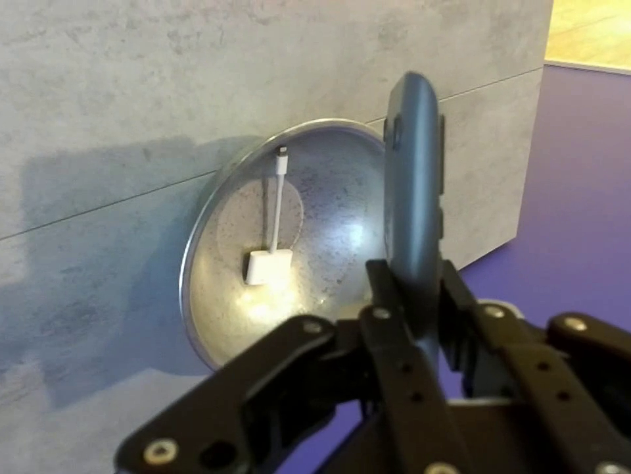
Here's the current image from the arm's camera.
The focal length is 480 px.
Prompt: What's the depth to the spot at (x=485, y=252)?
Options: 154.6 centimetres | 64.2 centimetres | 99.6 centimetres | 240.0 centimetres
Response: 64.2 centimetres

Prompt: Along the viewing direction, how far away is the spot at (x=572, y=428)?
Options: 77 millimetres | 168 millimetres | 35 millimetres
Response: 77 millimetres

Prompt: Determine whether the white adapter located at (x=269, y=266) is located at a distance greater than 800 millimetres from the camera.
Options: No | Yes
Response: No

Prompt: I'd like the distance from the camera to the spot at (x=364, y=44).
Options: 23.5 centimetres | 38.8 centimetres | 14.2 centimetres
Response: 38.8 centimetres

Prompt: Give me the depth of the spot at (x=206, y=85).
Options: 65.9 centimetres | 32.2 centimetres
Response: 32.2 centimetres

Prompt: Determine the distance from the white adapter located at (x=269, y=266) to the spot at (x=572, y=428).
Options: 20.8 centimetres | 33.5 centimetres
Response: 33.5 centimetres

